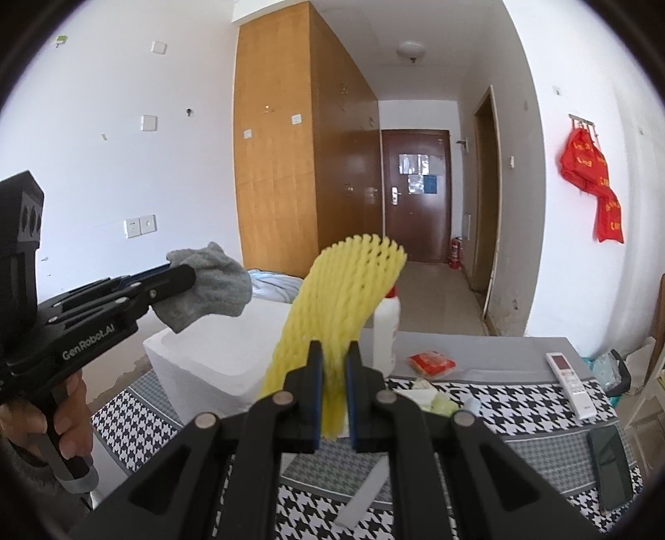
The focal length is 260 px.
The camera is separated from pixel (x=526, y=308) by 3.8 ft.
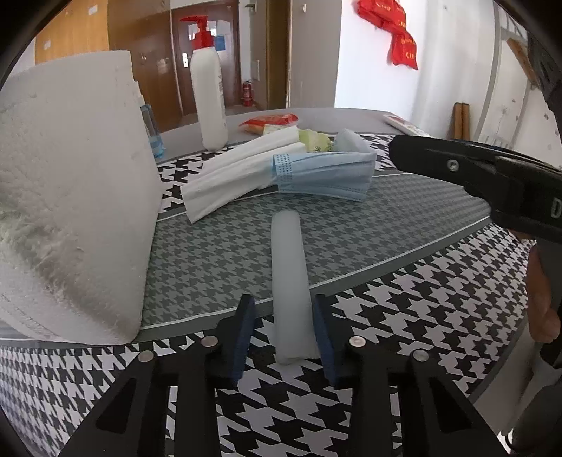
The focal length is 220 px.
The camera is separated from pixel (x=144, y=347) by 0.4 ft.
